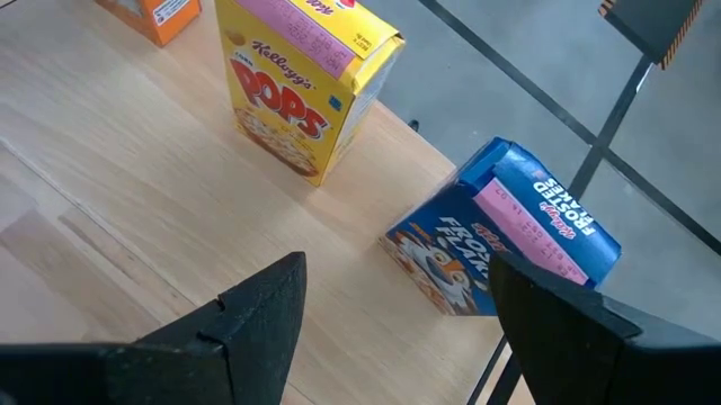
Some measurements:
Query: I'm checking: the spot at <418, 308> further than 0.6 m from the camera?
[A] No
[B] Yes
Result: [A]
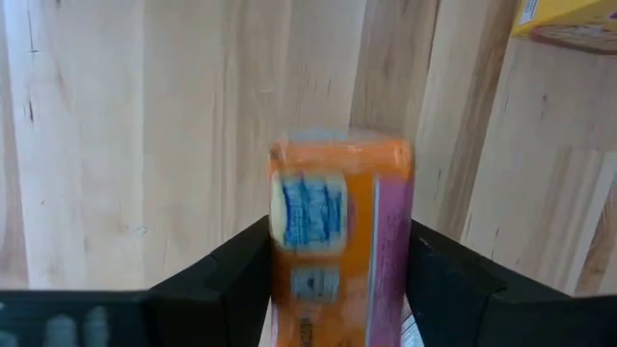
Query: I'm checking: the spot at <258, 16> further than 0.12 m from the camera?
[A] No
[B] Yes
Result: [B]
